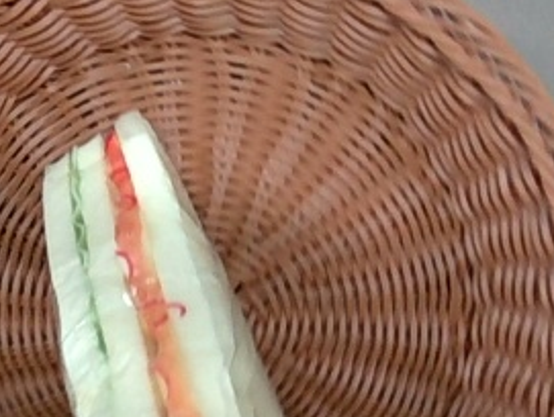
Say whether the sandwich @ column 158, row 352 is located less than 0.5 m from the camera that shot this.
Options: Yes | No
Yes
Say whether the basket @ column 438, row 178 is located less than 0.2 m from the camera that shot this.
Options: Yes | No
No
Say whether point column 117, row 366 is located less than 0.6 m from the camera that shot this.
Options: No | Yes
Yes
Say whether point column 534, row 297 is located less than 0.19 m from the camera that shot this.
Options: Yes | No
No
